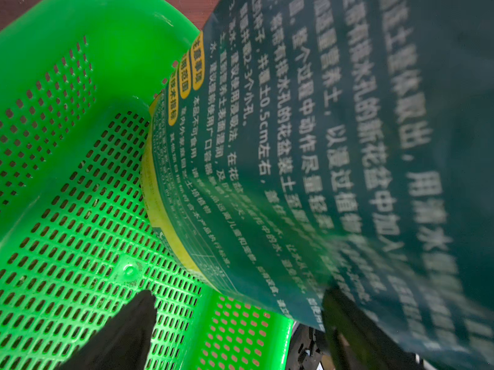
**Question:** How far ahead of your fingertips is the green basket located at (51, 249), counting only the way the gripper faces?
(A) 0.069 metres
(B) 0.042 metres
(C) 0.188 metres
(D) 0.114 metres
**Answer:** A

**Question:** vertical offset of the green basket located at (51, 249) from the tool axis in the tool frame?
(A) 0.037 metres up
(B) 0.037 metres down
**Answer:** B

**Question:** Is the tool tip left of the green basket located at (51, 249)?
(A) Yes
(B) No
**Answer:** B

